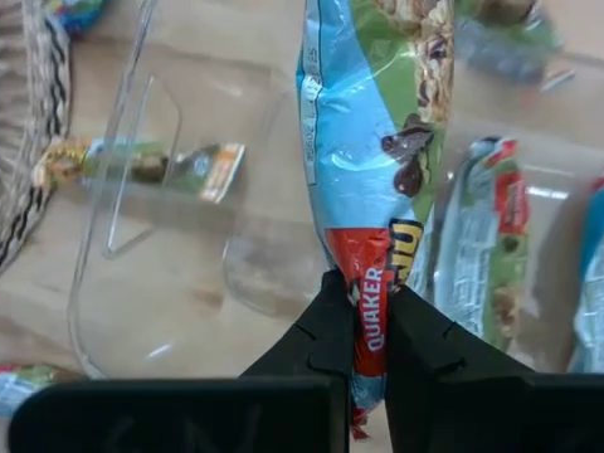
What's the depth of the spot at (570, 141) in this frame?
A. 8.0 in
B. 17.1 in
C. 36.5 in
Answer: A
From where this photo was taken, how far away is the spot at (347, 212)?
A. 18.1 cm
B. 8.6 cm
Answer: B
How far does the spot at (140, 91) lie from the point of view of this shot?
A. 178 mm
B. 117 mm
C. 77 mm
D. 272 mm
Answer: D
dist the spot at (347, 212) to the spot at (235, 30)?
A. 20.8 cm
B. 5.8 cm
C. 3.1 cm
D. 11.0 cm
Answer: A
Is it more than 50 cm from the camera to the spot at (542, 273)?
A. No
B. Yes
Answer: A
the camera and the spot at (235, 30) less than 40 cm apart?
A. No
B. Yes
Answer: B
